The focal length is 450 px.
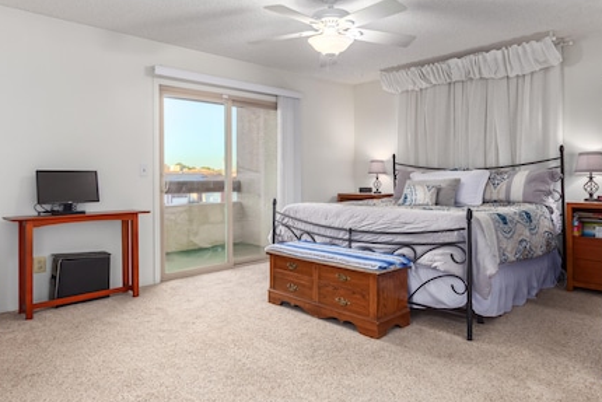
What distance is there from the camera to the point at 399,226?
3266 millimetres

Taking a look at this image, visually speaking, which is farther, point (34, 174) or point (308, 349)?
point (34, 174)

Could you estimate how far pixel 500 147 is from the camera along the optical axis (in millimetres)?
4806

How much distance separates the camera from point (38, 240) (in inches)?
142

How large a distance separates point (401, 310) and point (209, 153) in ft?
8.87

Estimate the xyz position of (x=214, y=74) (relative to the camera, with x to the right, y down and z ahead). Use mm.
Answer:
(-940, -1374, 4799)

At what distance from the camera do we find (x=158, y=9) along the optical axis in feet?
11.3

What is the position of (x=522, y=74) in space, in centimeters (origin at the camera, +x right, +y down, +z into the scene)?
(222, -127, 461)

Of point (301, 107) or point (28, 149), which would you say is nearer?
point (28, 149)

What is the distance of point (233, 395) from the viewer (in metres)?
2.17

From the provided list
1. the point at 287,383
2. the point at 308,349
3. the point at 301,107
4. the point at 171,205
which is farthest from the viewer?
the point at 301,107

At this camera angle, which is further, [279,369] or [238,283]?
[238,283]

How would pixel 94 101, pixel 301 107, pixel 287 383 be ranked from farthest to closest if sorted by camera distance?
pixel 301 107, pixel 94 101, pixel 287 383

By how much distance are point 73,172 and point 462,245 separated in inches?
120

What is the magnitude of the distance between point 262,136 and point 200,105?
3.06 feet

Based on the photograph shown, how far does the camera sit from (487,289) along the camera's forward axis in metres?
3.02

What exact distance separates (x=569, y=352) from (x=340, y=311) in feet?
4.37

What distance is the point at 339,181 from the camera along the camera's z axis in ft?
20.8

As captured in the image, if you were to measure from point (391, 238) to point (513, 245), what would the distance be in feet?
2.81

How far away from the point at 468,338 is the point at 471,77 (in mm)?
3093

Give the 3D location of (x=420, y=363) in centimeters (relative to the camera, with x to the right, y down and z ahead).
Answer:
(64, 87, 256)

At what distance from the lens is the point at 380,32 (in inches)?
134

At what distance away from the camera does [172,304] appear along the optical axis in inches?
145
